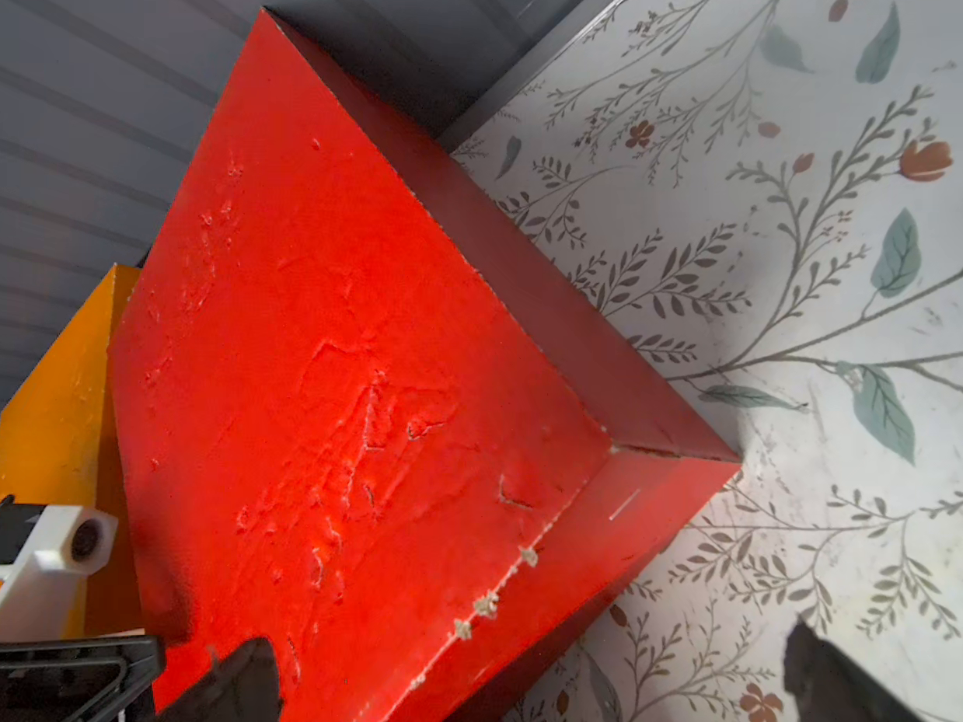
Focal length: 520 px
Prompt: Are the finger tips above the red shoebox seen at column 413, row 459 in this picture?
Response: no

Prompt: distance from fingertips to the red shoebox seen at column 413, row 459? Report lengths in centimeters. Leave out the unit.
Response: 8

